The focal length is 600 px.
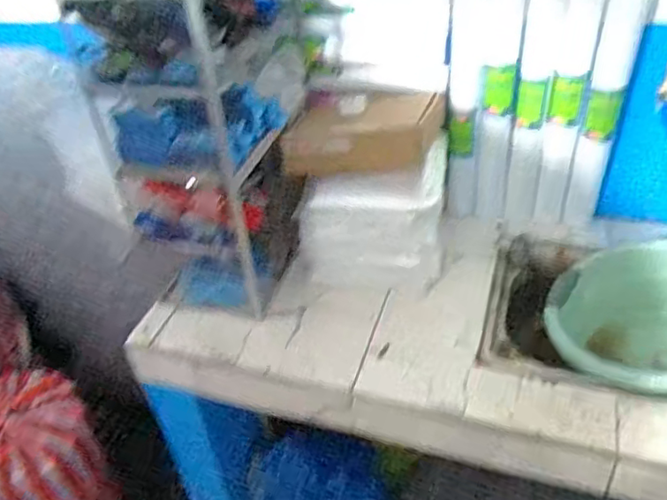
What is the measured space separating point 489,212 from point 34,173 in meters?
1.065

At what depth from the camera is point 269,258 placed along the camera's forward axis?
1.165 meters

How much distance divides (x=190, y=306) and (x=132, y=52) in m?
0.507

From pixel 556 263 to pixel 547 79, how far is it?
1.188 ft

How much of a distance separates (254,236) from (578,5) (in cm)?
69.8

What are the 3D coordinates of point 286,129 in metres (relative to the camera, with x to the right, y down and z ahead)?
(-0.089, -0.228, 1.121)

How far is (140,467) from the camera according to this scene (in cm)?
156.4

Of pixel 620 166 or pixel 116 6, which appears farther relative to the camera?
pixel 620 166

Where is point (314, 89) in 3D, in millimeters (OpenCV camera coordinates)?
(-39, -328, 1215)

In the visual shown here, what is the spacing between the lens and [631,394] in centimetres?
97.7

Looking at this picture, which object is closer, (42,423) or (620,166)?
(620,166)

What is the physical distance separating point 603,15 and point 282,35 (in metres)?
0.564

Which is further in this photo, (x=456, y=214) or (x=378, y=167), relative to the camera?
(x=456, y=214)

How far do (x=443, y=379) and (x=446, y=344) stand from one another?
7.2 centimetres

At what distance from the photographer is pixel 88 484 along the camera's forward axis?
1.431 metres

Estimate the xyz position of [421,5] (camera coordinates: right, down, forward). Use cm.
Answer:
(16.4, -45.7, 111.9)

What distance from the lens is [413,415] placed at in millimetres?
993

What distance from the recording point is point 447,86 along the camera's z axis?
1.183 metres

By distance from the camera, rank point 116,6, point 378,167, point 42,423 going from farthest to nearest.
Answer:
1. point 42,423
2. point 378,167
3. point 116,6

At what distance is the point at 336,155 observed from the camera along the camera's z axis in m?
1.110

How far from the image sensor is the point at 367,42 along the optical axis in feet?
3.870

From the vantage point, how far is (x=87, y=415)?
4.830 feet

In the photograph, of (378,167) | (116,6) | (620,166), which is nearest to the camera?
(116,6)
